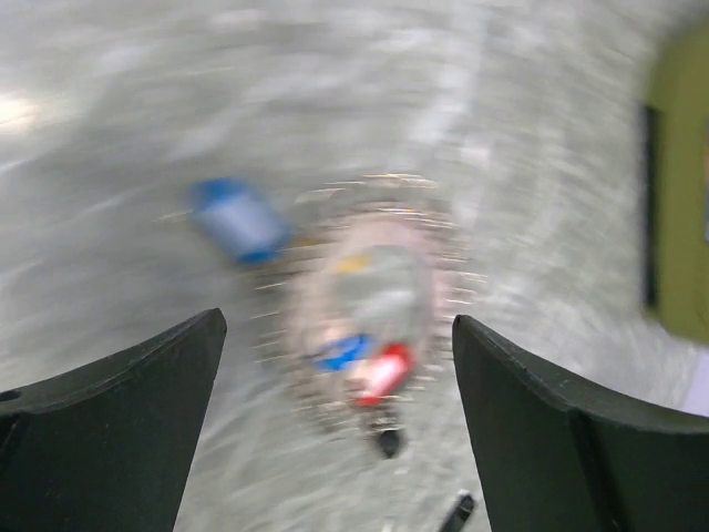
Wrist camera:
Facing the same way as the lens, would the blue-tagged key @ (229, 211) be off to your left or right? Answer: left
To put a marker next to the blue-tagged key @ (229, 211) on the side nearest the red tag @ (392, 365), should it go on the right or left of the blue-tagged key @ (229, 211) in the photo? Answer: right
